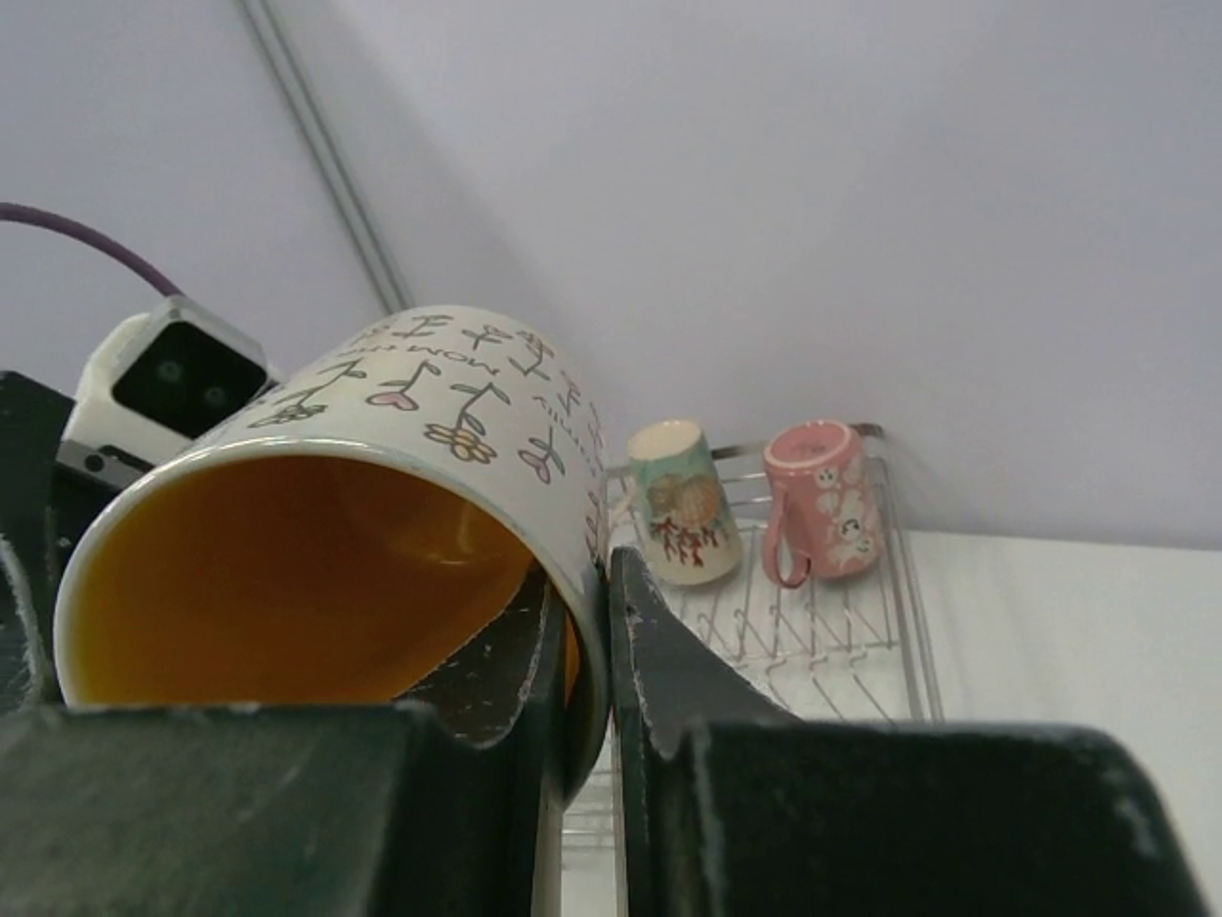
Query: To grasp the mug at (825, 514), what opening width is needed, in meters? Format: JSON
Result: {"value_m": 0.087}
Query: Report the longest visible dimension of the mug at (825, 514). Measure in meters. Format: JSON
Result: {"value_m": 0.138}
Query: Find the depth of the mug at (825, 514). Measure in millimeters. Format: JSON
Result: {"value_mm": 636}
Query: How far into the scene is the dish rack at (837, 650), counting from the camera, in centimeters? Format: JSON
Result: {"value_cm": 61.6}
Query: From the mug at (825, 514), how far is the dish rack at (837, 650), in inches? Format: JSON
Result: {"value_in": 4.4}
